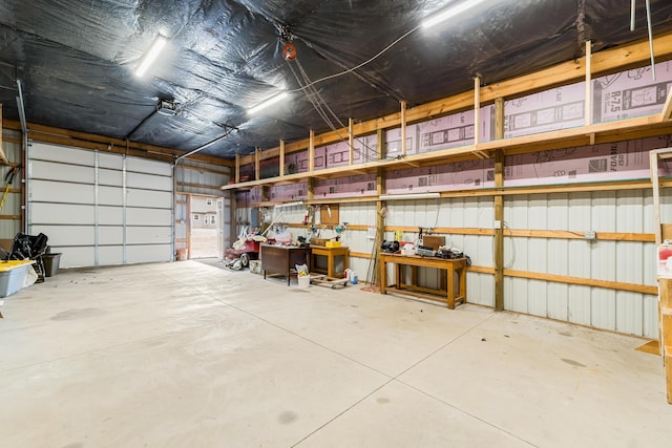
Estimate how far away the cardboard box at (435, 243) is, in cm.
475.8
